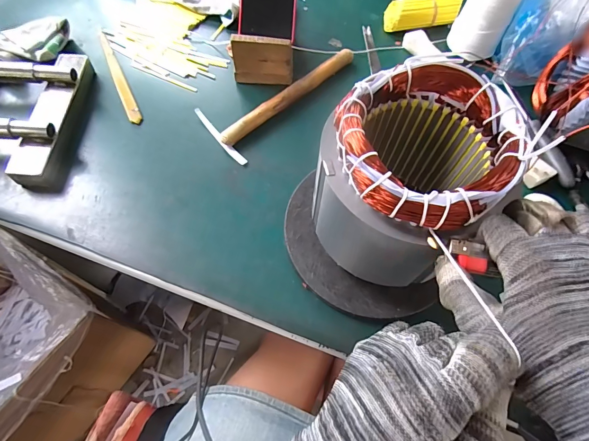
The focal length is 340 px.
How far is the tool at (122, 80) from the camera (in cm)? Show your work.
Edges: (100, 33), (139, 125)
Real span parallel to the image plane ≈ 14.4 cm
Span in the image = √((139 − 100)² + (125 − 33)²) = 100 px
Distance = focal length × real span ÷ span in the image = 340 × 14.4 ÷ 100 = 49.0 cm
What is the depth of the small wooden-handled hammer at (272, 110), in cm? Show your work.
Edges: (196, 115), (353, 52)
Real span parallel to the image plane ≈ 23.8 cm
Span in the image = √((353 − 196)² + (115 − 52)²) = 169 px
Distance = focal length × real span ÷ span in the image = 340 × 23.8 ÷ 169 = 47.9 cm
